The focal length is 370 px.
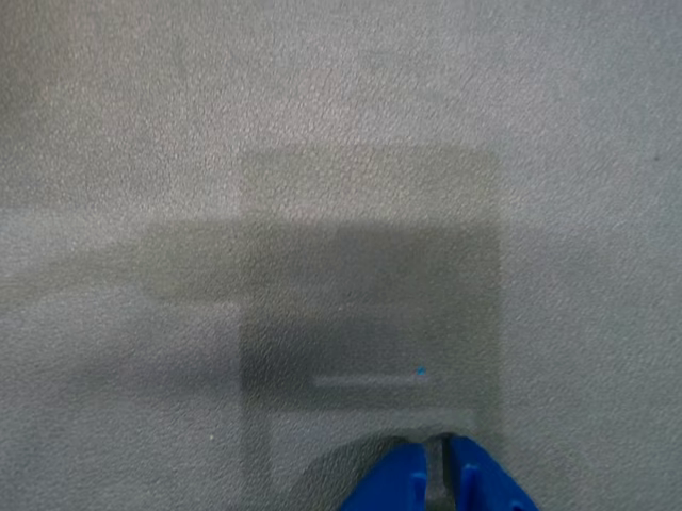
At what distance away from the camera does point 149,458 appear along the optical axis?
3.03 inches

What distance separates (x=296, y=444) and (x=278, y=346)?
0.069 ft

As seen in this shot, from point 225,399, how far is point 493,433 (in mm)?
57

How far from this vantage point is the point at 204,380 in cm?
7.7

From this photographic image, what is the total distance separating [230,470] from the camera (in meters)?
0.078

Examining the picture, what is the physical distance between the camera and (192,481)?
0.077 metres

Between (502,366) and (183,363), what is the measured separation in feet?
0.220

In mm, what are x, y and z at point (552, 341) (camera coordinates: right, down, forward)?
(46, 17, 80)

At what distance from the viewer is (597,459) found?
80mm

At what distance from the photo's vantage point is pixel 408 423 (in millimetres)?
79

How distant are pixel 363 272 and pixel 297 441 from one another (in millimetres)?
38

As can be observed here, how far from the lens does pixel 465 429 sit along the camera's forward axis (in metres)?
0.079

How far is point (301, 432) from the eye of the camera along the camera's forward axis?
0.078 m

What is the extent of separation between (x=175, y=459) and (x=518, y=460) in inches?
2.86

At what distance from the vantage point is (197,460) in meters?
0.077

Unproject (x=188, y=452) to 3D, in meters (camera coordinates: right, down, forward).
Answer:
(-0.031, 0.040, 0.077)

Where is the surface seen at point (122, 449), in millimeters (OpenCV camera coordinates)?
(-45, 39, 77)
